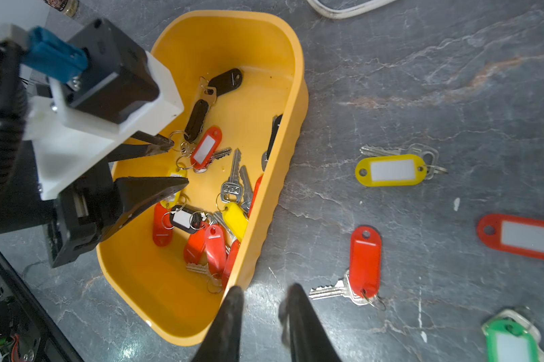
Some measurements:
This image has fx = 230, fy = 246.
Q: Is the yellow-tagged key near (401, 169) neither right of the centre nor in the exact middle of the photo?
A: No.
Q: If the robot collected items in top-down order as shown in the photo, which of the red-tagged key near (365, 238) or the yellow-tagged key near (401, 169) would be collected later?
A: The red-tagged key.
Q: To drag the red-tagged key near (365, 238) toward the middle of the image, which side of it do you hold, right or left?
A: Left.
